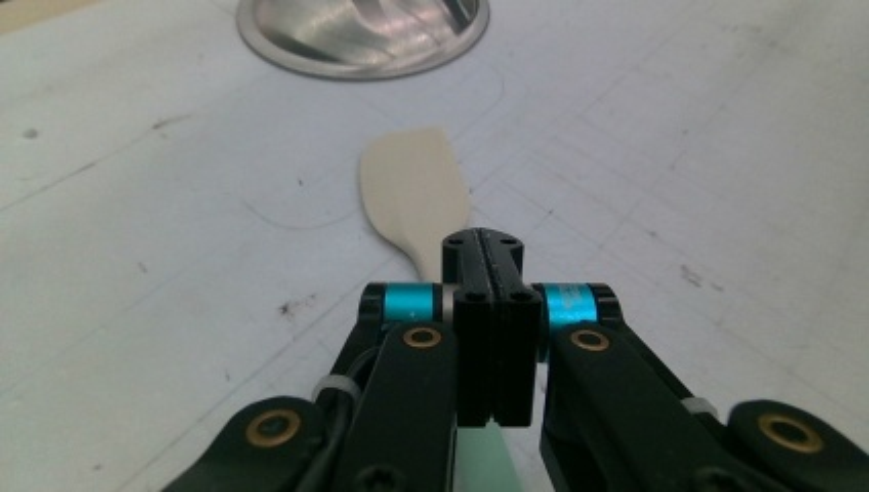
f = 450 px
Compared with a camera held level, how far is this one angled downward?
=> 55°.
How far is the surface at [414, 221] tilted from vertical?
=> 90°.
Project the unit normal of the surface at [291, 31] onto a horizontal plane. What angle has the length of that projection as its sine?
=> 5°.
